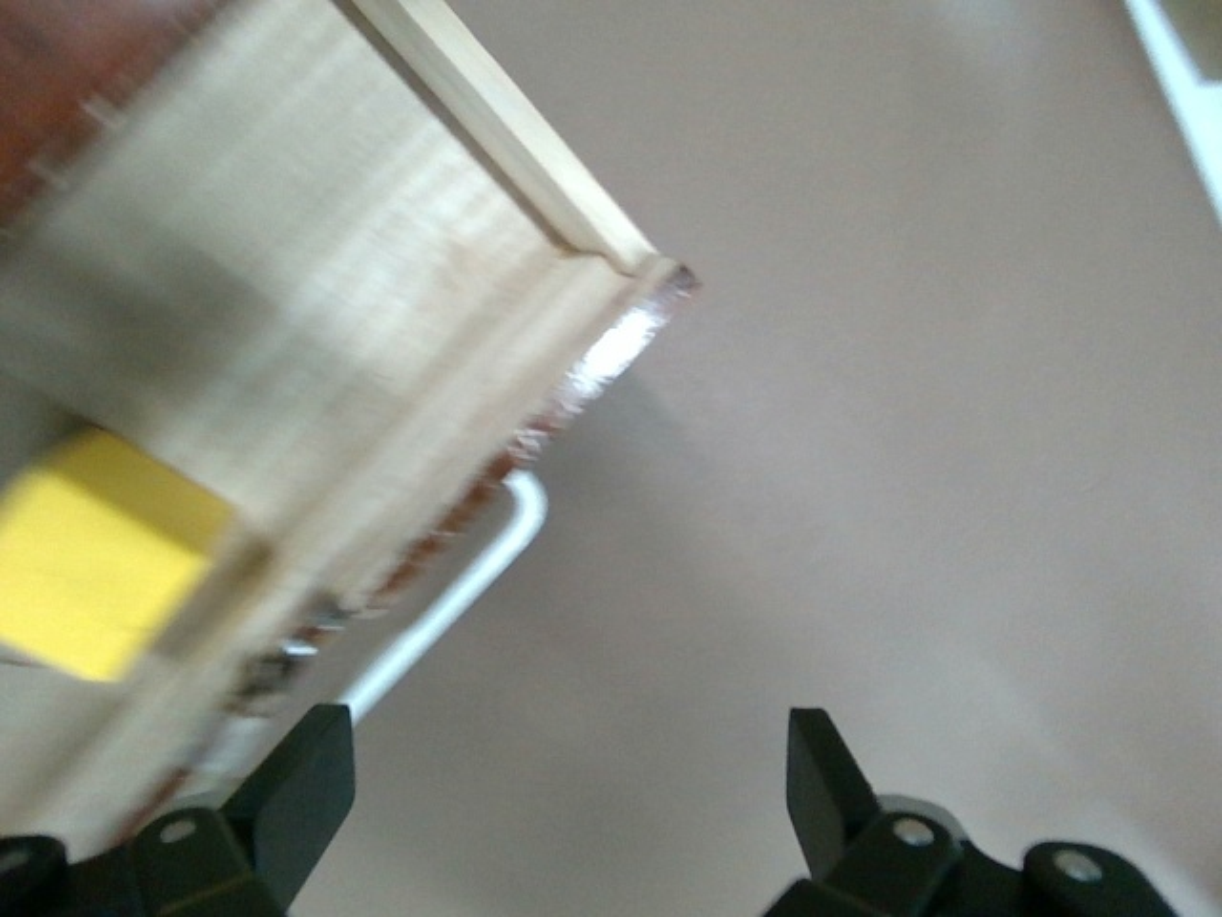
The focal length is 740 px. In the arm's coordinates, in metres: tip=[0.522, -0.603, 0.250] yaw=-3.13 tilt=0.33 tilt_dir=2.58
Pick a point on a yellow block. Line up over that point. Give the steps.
Yellow block: at (107, 535)
Where the gripper would land: (467, 465)
Offset right in the image ≈ -0.111 m
Offset up in the image ≈ 0.034 m, ignoring height (the point only appears below the landing spot because of the viewpoint)
Image right, in the arm's axes = (cos(yaw), sin(yaw)) = (cos(-3.13), sin(-3.13)) = (-1.000, -0.012)
Image up, in the arm's axes = (-sin(yaw), cos(yaw)) = (0.012, -1.000)
Move = offset right × image right + offset up × image up = -0.111 × (-1.000, -0.012) + 0.034 × (0.012, -1.000) = (0.111, -0.033) m
New position = tip + move = (0.522, -0.603) + (0.111, -0.033) = (0.633, -0.636) m
Length of the move = √(0.111² + (-0.033)²) = 0.116 m
Lined up before the move (within 0.02 m)? 0.116 ≥ 0.02, so no
